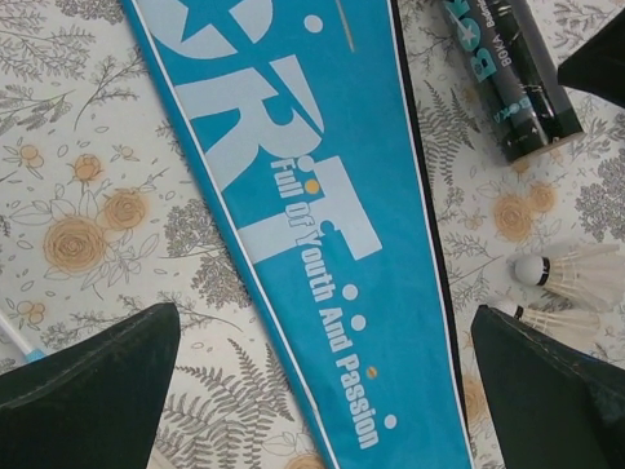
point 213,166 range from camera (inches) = 14.9
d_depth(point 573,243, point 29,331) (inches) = 5.5
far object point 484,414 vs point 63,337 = point 484,414
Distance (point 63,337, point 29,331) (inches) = 0.9
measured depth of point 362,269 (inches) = 15.4
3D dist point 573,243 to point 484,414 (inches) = 7.4
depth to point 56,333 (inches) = 13.4
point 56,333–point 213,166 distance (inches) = 6.2
